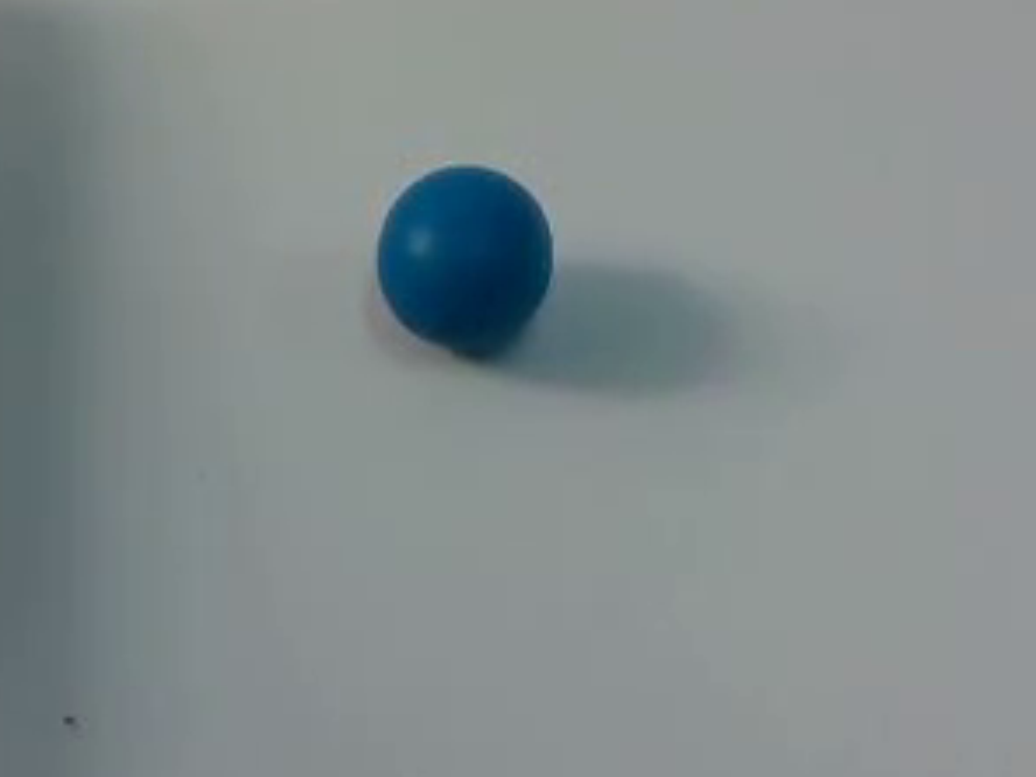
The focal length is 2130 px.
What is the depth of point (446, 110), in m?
0.56
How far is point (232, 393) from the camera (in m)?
0.49
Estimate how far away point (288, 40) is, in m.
0.57
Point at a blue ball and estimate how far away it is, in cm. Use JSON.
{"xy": [467, 232], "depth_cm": 47.5}
